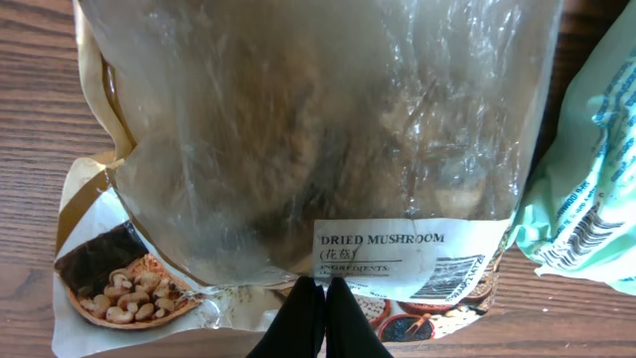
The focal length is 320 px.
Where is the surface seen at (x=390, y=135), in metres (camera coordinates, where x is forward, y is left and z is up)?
(0.077, -0.017, 0.011)

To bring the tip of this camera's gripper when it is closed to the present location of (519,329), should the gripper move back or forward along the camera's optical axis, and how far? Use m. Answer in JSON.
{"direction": "forward", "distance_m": 0.044}

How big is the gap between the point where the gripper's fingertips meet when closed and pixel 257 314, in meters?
0.021

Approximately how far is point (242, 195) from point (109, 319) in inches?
2.26

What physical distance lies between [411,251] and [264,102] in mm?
51

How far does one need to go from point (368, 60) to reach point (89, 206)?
0.085 metres

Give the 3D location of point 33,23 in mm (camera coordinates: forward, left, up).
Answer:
(96, 85, 47)

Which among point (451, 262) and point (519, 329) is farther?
point (519, 329)

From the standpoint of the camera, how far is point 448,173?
0.077 metres

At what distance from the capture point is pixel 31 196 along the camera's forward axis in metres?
0.127

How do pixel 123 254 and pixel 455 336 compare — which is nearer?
pixel 123 254

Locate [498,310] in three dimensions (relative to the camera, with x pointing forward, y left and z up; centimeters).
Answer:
(13.5, -7.6, -5.5)

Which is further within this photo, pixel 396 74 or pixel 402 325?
pixel 402 325

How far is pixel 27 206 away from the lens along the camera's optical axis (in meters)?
0.130

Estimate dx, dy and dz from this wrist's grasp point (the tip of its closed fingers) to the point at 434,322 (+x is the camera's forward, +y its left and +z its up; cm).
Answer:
(1.6, -4.1, -1.6)

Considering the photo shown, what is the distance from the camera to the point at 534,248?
3.75 inches

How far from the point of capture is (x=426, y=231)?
78 mm

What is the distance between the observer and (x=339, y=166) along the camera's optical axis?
3.07 inches

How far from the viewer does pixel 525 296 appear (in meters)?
0.130

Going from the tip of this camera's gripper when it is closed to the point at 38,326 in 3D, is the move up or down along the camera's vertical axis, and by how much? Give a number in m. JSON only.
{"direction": "down", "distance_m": 0.044}

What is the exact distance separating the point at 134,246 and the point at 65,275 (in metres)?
0.018

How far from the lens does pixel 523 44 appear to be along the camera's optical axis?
3.10 inches

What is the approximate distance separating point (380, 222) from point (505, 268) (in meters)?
0.079

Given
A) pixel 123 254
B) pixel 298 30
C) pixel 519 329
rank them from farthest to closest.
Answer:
1. pixel 519 329
2. pixel 123 254
3. pixel 298 30

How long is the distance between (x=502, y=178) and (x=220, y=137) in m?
0.070

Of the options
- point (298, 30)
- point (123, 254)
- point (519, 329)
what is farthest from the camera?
point (519, 329)

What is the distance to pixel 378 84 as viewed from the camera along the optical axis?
76 mm
